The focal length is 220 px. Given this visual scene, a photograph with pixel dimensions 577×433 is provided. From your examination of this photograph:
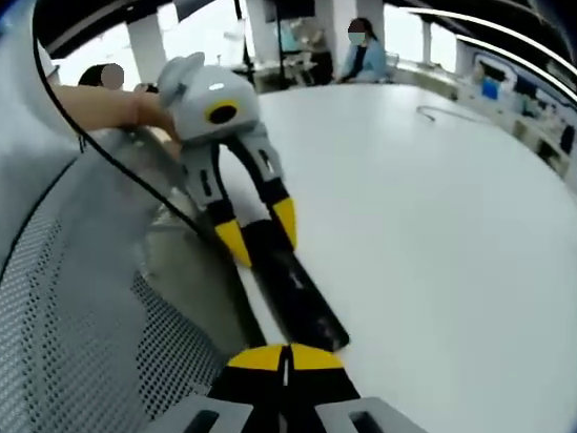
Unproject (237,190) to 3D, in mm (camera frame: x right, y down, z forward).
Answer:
(-71, -36, 302)

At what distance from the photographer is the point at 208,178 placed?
194 mm

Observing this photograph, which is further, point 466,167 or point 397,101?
point 397,101

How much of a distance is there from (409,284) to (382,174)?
180 millimetres

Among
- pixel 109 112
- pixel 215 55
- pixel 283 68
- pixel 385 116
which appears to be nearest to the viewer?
pixel 109 112

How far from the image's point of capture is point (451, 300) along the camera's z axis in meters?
0.16

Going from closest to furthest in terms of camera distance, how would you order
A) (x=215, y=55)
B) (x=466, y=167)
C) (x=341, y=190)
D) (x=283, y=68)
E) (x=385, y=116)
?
(x=341, y=190), (x=466, y=167), (x=385, y=116), (x=283, y=68), (x=215, y=55)

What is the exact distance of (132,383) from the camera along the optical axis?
0.08 m

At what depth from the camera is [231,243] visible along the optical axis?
0.19 metres

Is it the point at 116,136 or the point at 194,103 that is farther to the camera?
the point at 116,136

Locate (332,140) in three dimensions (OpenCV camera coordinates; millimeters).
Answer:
(83, -145, 399)

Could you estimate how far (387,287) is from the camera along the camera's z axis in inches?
7.13

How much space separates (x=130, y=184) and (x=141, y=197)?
0.02 m

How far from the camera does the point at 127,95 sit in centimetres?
17.1

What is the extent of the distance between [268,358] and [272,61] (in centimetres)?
252.0

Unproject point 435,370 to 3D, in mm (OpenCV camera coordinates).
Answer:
(121, 120, 117)

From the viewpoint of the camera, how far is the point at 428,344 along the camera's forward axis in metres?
0.14

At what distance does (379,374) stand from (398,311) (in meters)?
0.06

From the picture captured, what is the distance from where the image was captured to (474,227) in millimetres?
219

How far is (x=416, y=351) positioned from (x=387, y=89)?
3.245 feet

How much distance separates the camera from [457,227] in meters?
0.22

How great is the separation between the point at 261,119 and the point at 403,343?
1.777 feet

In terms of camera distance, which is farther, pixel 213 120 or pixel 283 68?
pixel 283 68
